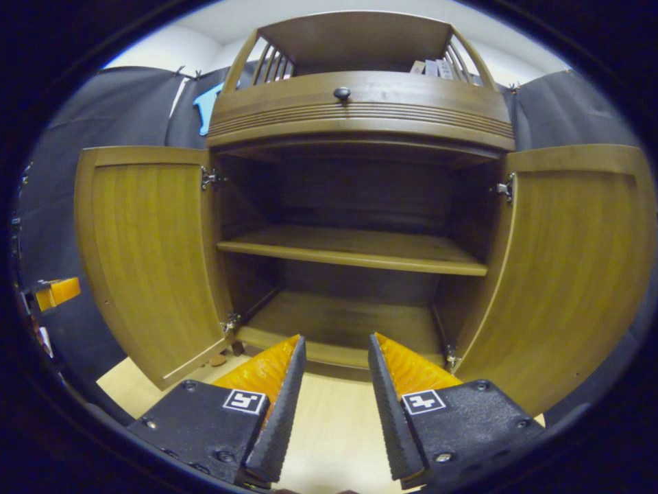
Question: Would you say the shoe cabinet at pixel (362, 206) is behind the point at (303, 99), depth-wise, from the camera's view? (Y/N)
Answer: Y.

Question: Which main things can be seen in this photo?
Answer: Cabinet, gripper fingers, dark curtains, floor

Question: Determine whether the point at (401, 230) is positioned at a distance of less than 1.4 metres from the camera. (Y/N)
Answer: Y.

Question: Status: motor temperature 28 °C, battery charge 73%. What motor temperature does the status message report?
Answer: The motor temperature is reported as 28 °C.

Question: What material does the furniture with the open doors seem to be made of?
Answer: It seems to be made of wood.

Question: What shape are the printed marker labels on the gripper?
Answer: Square

